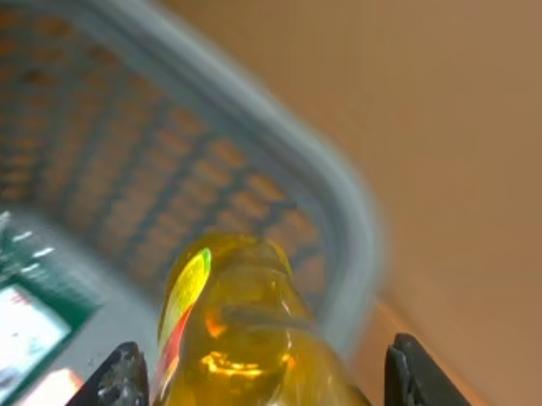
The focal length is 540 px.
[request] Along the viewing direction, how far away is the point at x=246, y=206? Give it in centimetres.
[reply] 36.9
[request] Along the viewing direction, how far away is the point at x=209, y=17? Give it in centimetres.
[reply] 61.7
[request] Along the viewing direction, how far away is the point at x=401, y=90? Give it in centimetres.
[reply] 53.1
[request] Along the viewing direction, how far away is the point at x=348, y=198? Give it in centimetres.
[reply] 32.2
